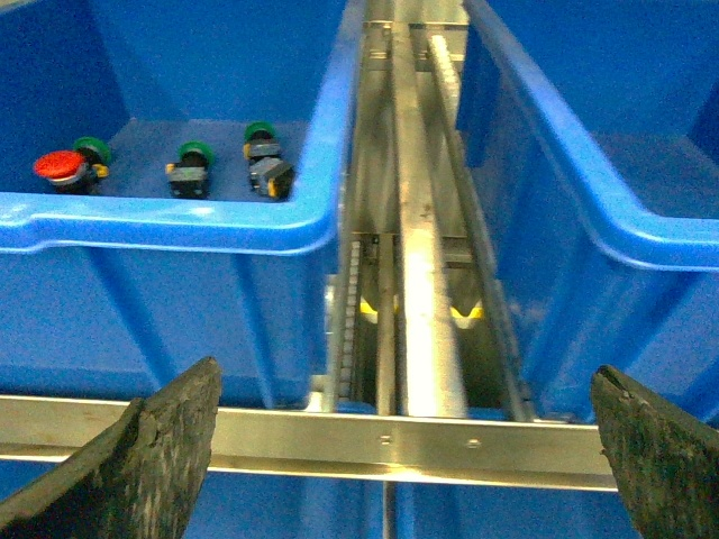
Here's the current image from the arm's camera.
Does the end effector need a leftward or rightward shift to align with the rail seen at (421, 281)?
right
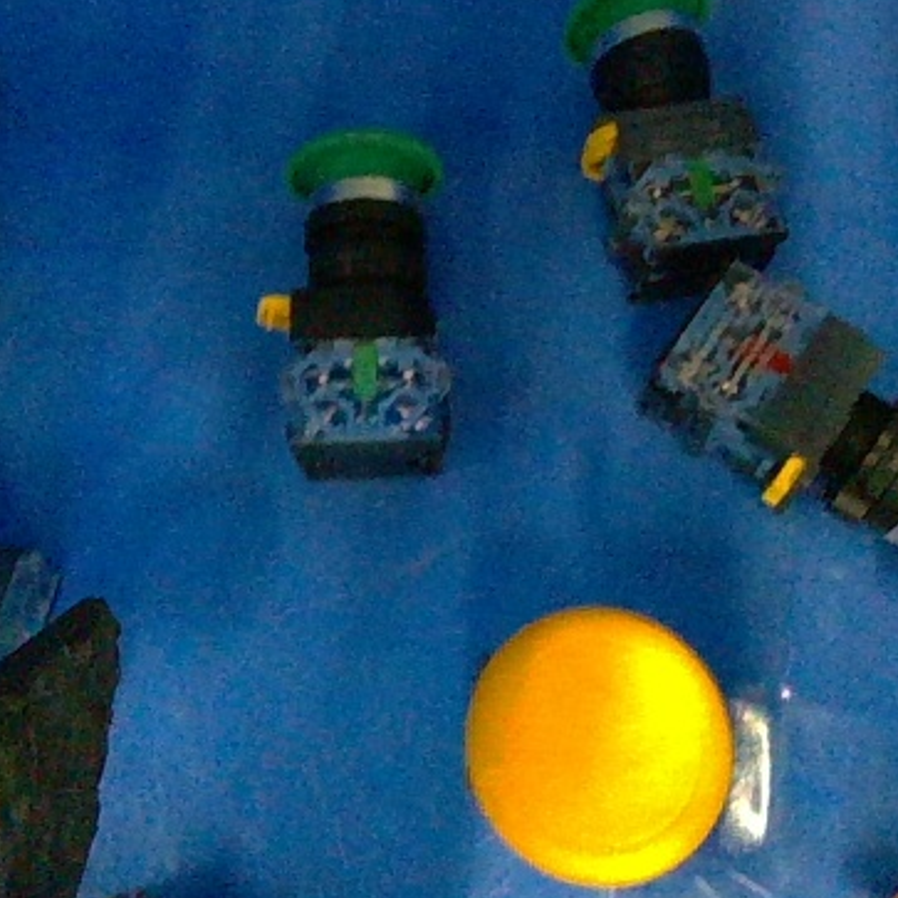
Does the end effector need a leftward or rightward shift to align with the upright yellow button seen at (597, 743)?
right
